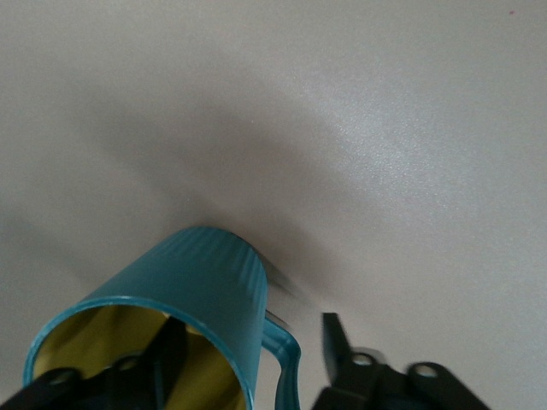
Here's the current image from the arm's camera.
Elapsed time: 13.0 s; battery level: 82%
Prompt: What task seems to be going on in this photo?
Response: Handling a cup with a gripper

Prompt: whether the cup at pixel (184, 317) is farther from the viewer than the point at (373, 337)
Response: no

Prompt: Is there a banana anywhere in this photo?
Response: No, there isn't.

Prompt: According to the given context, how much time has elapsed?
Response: 13.0 s

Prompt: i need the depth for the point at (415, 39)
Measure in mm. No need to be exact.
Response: Approximately 165 millimeters.

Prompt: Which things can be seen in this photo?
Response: A blue cup with a yellow inside and a handle, and black gripper fingers, against a plain pale surface.

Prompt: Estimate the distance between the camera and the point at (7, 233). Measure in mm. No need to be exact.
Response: About 204 millimeters from the camera.

